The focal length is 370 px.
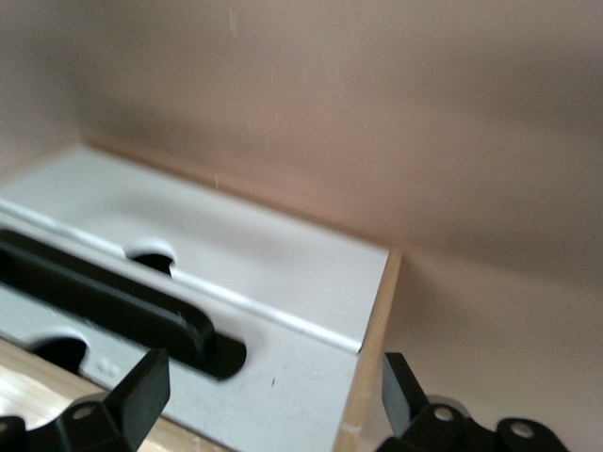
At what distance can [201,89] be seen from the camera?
287 mm

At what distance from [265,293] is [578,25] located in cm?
23.3

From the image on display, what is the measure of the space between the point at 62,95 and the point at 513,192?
397mm

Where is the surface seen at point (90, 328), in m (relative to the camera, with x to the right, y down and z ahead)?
(-0.123, 0.058, 0.209)

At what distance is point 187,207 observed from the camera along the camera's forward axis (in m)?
0.310

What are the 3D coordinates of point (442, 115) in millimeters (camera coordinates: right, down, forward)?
(90, -73, 236)

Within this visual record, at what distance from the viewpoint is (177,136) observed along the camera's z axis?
32.1cm

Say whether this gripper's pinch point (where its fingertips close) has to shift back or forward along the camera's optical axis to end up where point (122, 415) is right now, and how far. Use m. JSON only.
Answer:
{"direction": "back", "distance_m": 0.051}

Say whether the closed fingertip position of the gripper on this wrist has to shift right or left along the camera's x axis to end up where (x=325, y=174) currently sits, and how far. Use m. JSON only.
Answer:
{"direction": "right", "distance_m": 0.028}

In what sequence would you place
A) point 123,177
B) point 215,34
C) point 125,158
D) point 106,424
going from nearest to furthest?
point 106,424, point 215,34, point 123,177, point 125,158

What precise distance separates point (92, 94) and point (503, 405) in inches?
19.68

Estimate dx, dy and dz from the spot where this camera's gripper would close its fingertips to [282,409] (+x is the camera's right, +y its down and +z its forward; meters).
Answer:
(0.000, 0.034, 0.023)

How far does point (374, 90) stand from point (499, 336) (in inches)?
9.44

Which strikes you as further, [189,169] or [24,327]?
[189,169]

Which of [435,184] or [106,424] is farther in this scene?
[435,184]

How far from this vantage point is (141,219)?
0.940ft

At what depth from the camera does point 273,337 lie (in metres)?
0.221

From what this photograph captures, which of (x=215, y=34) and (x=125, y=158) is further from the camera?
(x=125, y=158)

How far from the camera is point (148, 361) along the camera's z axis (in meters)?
0.137

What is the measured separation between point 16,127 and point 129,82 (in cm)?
18.4

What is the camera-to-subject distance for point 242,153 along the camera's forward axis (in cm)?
30.7

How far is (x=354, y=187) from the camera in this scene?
0.946 feet

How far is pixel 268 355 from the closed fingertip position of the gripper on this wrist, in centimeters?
5.0

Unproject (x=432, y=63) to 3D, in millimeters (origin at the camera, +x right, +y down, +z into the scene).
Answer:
(79, -101, 222)

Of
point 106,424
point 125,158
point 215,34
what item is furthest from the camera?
point 125,158

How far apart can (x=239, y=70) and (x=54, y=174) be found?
19.4 centimetres

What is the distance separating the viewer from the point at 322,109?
0.860 feet
